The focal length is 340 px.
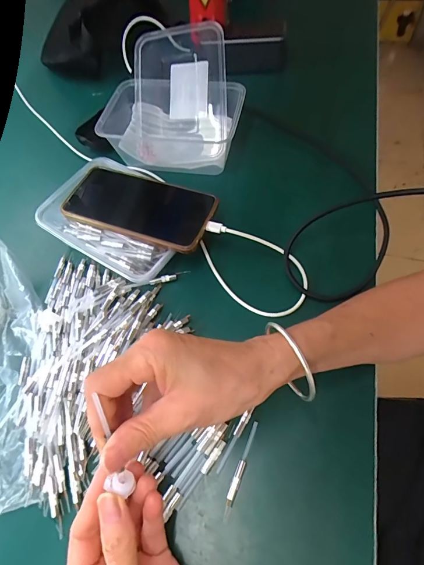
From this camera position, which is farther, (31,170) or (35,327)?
(31,170)

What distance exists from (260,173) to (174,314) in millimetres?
234

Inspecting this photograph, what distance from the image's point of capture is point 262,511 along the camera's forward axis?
261 mm

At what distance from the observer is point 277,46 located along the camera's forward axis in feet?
1.830

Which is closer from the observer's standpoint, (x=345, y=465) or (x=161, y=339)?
(x=161, y=339)

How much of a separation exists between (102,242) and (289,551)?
0.323 metres

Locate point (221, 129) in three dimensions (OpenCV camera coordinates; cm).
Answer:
(1.3, -20.9, 46.7)

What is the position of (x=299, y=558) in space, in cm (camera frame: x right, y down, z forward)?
(6.3, 19.9, 24.7)

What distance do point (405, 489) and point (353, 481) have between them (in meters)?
0.159

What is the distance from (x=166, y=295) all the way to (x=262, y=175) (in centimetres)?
21.7

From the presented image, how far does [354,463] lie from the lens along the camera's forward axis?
0.276 metres

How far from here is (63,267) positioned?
38.9 cm

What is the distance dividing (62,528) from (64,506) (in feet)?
0.048

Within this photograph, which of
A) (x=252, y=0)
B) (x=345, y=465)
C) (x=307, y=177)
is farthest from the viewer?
(x=252, y=0)

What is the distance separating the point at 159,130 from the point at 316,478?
46.1 cm

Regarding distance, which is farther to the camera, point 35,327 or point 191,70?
point 191,70

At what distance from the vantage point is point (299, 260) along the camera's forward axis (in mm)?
356

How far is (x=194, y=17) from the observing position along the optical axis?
60.1 cm

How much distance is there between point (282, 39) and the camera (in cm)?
54.4

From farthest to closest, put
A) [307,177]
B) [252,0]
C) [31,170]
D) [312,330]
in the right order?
[252,0], [31,170], [307,177], [312,330]

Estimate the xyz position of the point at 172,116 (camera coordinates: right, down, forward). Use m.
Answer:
(-0.052, -0.222, 0.457)

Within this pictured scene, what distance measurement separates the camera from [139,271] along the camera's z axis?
0.357 meters

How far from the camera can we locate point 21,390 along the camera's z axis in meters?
0.314
